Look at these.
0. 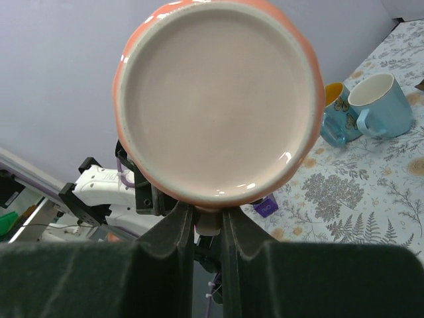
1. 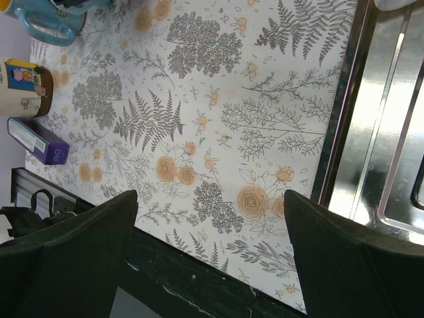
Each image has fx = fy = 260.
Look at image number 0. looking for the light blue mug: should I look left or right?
Right
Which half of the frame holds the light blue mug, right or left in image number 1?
Left
